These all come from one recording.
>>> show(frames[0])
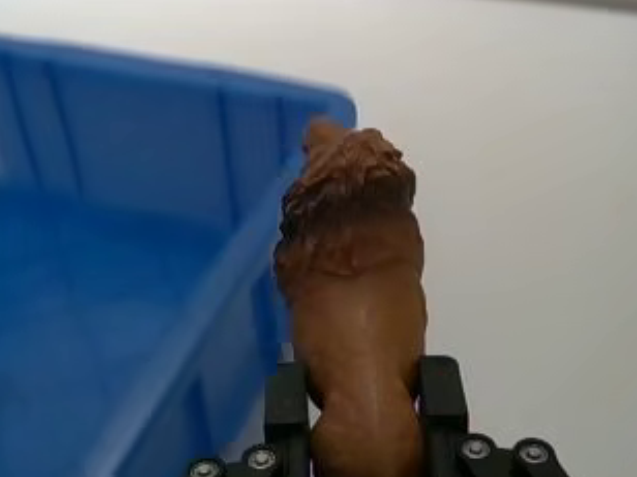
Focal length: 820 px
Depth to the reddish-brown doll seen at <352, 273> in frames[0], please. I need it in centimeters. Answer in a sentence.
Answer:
The scene depth at the reddish-brown doll seen at <352, 273> in frames[0] is 17.6cm.
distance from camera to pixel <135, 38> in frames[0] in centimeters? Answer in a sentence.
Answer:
Pixel <135, 38> in frames[0] appears at a camera distance of 47.7cm.
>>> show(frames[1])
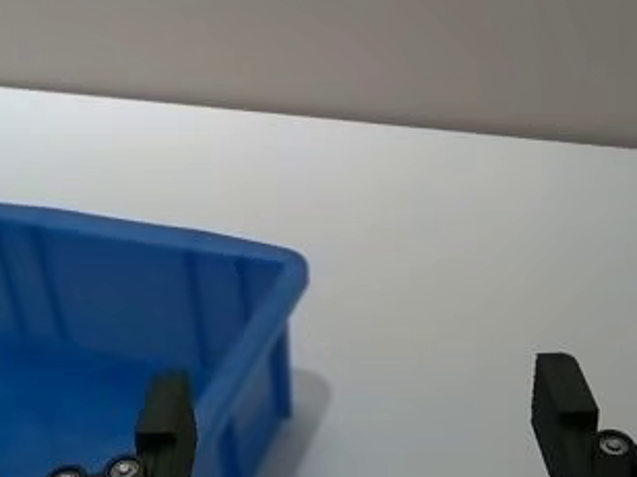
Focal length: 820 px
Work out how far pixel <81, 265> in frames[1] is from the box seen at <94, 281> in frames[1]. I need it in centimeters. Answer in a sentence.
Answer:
Between pixel <81, 265> in frames[1] and the box seen at <94, 281> in frames[1], the distance is 0.9cm.
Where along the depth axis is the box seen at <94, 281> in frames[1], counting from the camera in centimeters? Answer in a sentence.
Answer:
Measured from the camera, the box seen at <94, 281> in frames[1] is 36.3cm away.
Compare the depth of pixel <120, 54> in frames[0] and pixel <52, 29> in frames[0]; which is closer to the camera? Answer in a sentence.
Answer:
Of pixel <52, 29> in frames[0] and pixel <120, 54> in frames[0], the one nearer the lens is pixel <120, 54> in frames[0].
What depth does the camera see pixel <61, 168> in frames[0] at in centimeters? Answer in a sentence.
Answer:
The camera's distance to pixel <61, 168> in frames[0] comes out to 34.8cm.
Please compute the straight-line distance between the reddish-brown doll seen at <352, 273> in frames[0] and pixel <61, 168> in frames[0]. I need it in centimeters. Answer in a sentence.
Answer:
Pixel <61, 168> in frames[0] lies at a distance from the reddish-brown doll seen at <352, 273> in frames[0] of about 21.1cm.
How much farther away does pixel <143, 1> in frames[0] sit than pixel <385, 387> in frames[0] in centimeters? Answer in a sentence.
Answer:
The camera's distance to pixel <143, 1> in frames[0] is greater than its distance to pixel <385, 387> in frames[0] by 34.9cm.
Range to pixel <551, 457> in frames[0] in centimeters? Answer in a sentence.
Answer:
Measured from the camera, pixel <551, 457> in frames[0] is 14.5cm away.
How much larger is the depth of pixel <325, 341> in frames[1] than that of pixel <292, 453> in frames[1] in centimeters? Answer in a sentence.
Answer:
Behind pixel <292, 453> in frames[1], at a greater camera distance, sits pixel <325, 341> in frames[1], by 5.5cm.
